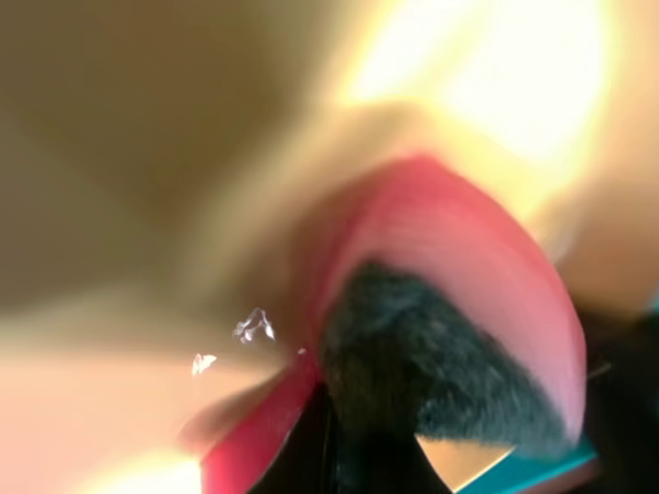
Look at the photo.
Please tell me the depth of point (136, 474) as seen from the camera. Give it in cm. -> around 11.7 cm
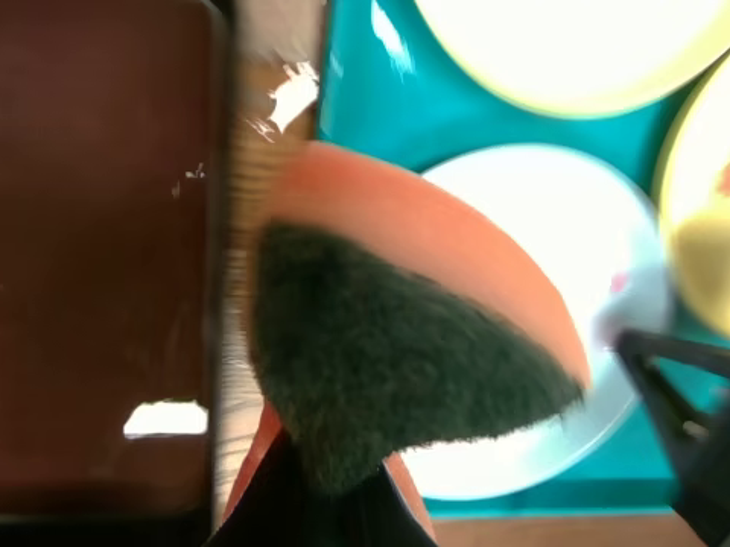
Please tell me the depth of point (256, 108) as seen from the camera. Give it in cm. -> around 21.3 cm
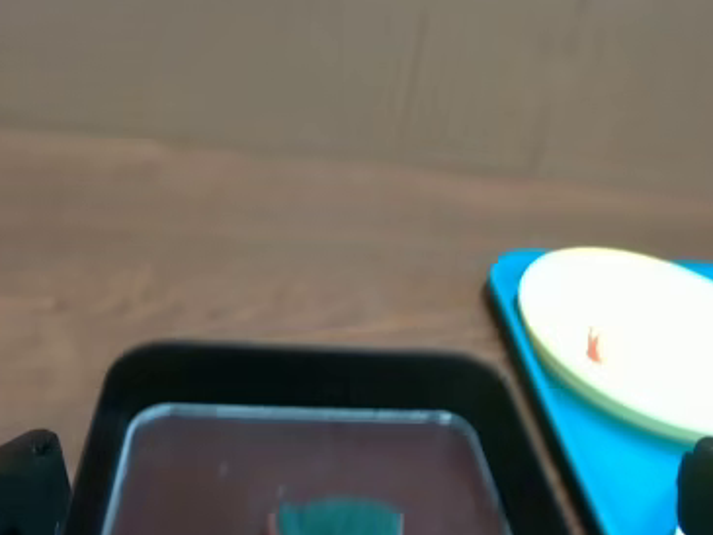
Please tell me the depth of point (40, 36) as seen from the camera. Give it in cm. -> around 52.1 cm
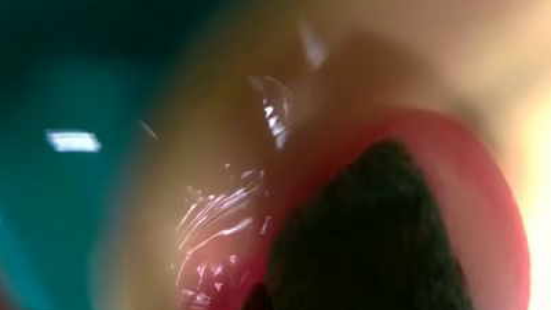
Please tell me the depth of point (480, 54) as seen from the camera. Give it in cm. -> around 7.8 cm
